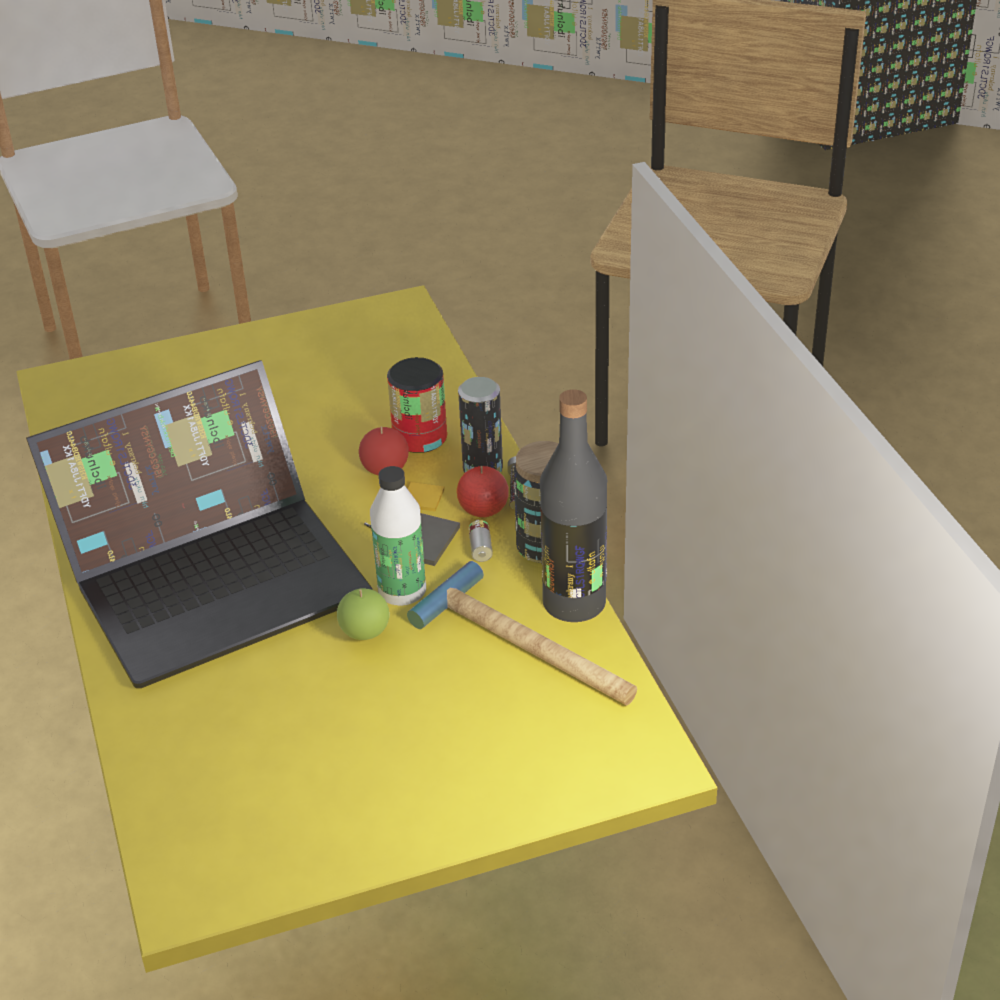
### In this picture, how far from the camera is the laptop? (in meters)
around 2.1 m

### What's the laptop's width? (in meters)
around 0.3 m

### How far into the scene is the tile at 426,495, counting from the camera? (in meters)
around 2.2 m

### Could you tell me how long the can at 480,423 is in the real world? (in meters)
around 0.1 m

### distance from camera to the can at 480,423? (in meters)
around 2.2 m

### For a 0.1 m opening, is the can at 480,423 narrow enough? Write 1 for yes and 0 for no.
1

